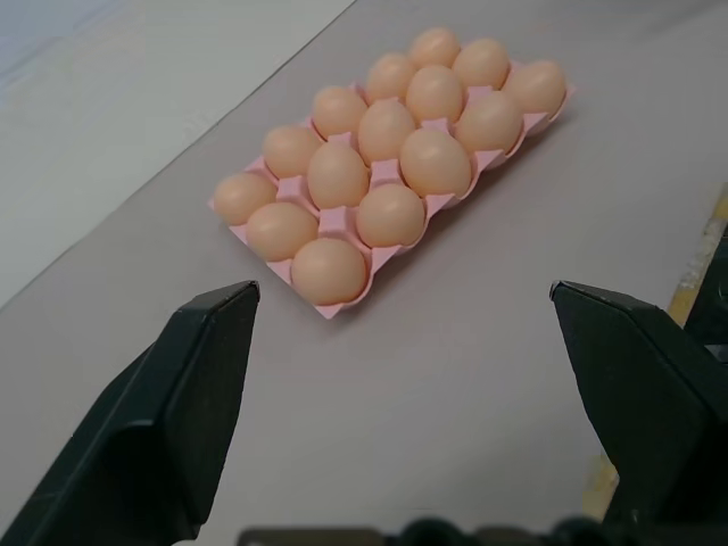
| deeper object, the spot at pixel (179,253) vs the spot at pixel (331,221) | the spot at pixel (179,253) |
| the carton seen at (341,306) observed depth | 10 inches |
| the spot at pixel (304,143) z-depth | 12 inches |
